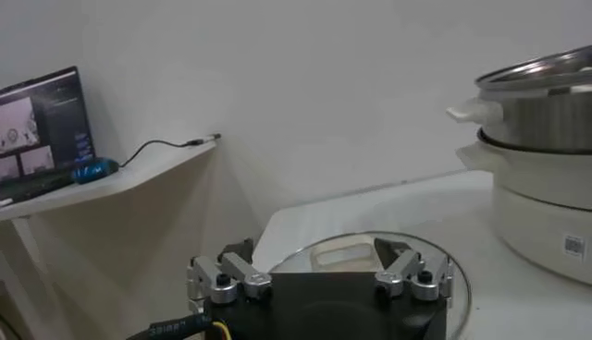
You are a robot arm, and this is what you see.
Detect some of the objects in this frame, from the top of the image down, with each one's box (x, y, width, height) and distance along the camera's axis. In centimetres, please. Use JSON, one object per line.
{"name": "stainless steel steamer pot", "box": [447, 45, 145, 109], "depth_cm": 28.1}
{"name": "white electric cooker", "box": [447, 46, 145, 238], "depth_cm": 29.4}
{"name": "laptop", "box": [0, 67, 95, 139], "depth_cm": 76.7}
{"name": "blue computer mouse", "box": [71, 157, 48, 27], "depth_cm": 52.5}
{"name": "glass pot lid", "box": [270, 232, 202, 107], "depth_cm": 41.0}

